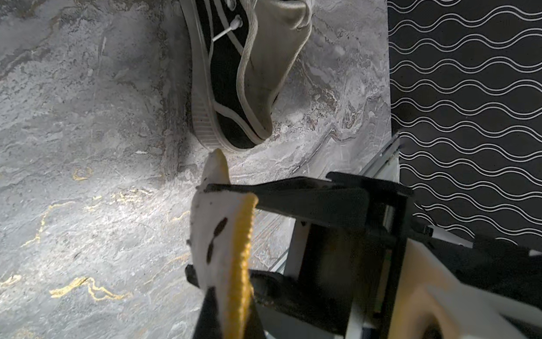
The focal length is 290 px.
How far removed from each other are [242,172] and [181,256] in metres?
0.116

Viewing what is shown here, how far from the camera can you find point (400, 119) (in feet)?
2.482

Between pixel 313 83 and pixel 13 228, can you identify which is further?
pixel 313 83

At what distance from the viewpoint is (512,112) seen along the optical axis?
0.616 meters

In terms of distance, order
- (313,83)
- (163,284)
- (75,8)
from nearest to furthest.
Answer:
(75,8)
(163,284)
(313,83)

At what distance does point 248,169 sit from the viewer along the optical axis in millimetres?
374

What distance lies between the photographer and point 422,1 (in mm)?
614

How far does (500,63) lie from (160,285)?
26.84 inches

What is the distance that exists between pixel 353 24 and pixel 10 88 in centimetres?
49.9

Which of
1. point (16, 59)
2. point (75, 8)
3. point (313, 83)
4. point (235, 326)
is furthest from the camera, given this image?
point (313, 83)

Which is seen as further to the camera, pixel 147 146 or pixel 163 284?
pixel 163 284

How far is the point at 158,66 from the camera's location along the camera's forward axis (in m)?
0.256

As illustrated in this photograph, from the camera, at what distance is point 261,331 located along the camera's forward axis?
0.078 m

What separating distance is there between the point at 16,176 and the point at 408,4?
2.384ft

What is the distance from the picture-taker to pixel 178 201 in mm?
302

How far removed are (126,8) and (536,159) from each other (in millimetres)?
749

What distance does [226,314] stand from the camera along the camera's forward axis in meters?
0.080

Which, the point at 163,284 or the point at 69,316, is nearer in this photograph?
the point at 69,316

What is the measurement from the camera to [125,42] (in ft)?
0.750

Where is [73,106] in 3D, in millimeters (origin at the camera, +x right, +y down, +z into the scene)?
(-156, -46, 208)

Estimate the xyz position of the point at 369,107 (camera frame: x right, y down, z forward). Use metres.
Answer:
(0.195, -0.120, 0.613)

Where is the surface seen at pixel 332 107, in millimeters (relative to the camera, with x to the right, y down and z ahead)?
(99, -101, 503)

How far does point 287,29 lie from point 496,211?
0.677 metres
